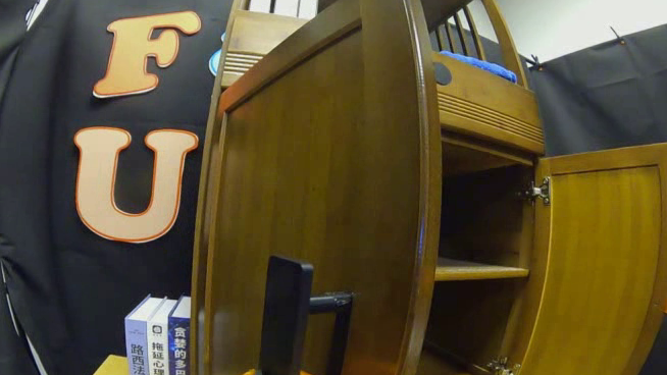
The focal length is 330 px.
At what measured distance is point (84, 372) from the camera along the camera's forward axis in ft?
1.99

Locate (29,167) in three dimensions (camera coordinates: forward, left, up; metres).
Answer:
(0.564, 0.766, 0.083)

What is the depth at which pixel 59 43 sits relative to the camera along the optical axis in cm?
61.6

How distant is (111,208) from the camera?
656 millimetres

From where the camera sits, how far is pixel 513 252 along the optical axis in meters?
0.56

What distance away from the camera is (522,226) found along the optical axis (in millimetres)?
543

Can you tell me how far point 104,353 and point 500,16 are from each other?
4.778 ft

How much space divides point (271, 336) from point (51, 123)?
91.4 cm

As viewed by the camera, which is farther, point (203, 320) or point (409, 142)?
point (203, 320)

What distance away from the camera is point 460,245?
0.72 metres

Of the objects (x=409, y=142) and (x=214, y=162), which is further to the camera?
(x=214, y=162)

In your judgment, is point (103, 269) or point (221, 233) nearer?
point (221, 233)

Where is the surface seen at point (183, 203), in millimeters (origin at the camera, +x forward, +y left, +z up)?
(719, 358, -39)

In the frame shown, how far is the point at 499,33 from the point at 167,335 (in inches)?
37.83

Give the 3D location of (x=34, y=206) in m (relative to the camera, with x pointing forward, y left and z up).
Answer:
(0.572, 0.755, -0.035)

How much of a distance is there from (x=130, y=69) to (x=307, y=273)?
0.86 m

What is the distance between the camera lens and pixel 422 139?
5.38 inches

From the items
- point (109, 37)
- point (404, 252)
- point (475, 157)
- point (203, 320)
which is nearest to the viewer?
point (404, 252)

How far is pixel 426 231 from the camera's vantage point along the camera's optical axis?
0.13 meters

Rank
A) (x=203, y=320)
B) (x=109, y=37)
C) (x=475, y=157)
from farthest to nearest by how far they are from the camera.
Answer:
(x=109, y=37), (x=475, y=157), (x=203, y=320)

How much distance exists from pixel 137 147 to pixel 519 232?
2.836 ft

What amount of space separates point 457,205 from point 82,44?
113.4cm

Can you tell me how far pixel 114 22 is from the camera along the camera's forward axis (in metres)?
0.68
